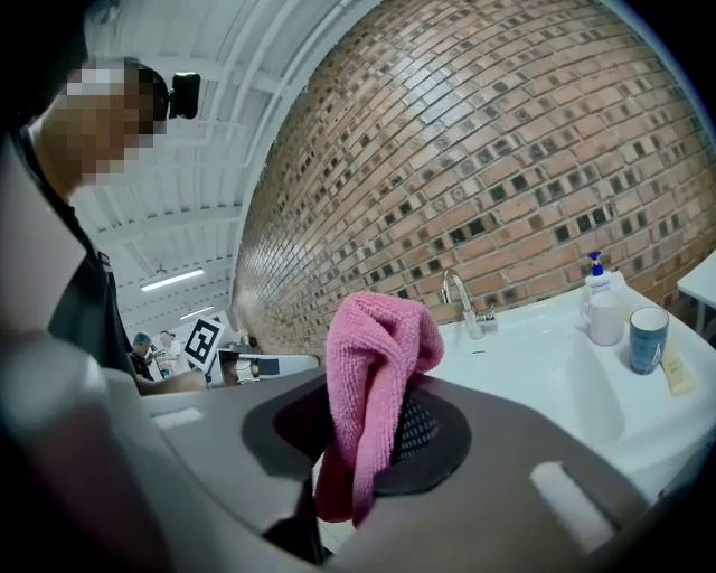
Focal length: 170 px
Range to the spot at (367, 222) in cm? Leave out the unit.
72.5
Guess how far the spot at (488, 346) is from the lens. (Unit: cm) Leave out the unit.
42.0
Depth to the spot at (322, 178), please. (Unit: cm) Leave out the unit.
82.2
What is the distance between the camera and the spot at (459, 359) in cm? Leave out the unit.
45.8
